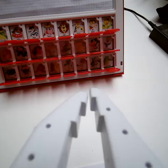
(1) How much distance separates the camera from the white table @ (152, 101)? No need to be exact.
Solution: The white table @ (152, 101) has a depth from the camera of 27 centimeters.
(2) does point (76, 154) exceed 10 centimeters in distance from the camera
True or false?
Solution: True.
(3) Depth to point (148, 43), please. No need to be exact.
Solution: The distance between the camera and point (148, 43) comes out to 36 centimeters.
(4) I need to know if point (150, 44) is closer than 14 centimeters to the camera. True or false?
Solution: False.
